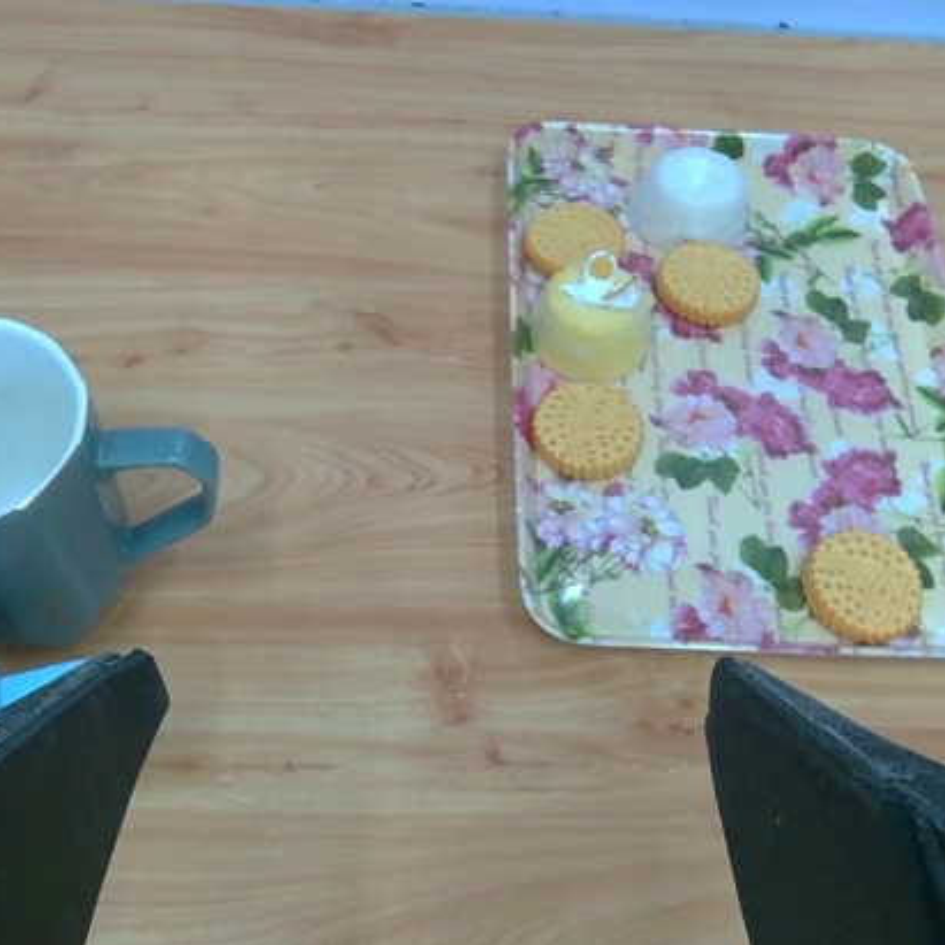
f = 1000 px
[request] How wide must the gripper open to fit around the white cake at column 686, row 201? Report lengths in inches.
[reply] 2.2 inches or so.
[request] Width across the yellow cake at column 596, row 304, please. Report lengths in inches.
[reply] 2.2 inches wide.
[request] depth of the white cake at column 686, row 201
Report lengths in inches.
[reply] The depth is 18.7 inches.
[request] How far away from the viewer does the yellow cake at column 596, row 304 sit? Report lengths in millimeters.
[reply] 433 millimeters or so.
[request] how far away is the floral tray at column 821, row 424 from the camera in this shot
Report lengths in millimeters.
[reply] 447 millimeters.
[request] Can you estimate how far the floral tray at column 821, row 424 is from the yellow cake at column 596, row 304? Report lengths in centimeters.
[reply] The distance is about 11.6 centimeters.
